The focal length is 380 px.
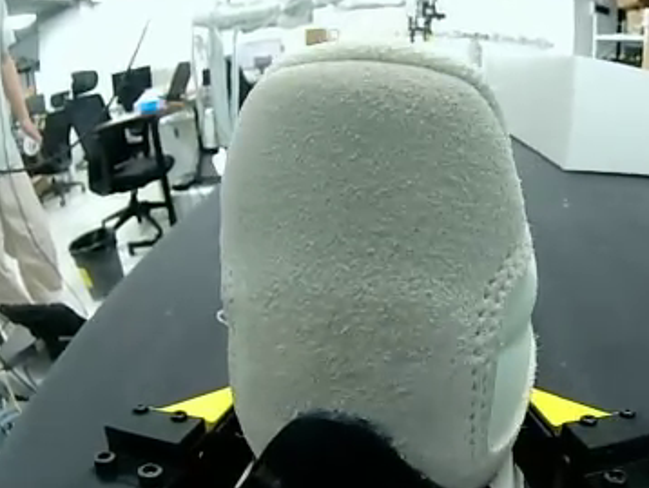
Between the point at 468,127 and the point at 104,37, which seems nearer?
the point at 468,127

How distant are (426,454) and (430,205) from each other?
0.149 ft

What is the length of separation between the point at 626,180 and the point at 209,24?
1904mm

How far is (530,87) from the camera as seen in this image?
1.488 ft

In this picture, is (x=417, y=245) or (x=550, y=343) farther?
(x=550, y=343)

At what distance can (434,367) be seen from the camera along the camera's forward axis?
61 millimetres

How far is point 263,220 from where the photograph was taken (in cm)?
6.8

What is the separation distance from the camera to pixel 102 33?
13.308 ft

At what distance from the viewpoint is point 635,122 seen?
0.34 metres

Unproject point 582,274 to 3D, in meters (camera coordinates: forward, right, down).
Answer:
(0.197, 0.157, 0.018)

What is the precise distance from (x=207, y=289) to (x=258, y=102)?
0.582 ft

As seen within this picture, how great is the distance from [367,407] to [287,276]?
2.7cm

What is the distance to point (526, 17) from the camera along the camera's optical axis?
3626mm

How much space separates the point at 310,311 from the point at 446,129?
3.8 centimetres

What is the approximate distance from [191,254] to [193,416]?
0.20 metres

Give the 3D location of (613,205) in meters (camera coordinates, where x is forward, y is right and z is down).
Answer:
(0.290, 0.273, -0.040)

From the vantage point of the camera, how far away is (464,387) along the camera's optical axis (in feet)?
0.20

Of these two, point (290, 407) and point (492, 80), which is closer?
point (290, 407)

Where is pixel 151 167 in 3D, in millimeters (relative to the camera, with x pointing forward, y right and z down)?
(2014, -1000, -431)

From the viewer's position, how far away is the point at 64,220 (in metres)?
2.83

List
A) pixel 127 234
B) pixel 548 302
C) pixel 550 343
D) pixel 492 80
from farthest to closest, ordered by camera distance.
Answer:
pixel 127 234, pixel 492 80, pixel 548 302, pixel 550 343

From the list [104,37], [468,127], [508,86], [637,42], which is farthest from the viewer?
[104,37]

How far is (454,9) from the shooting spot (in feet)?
12.29
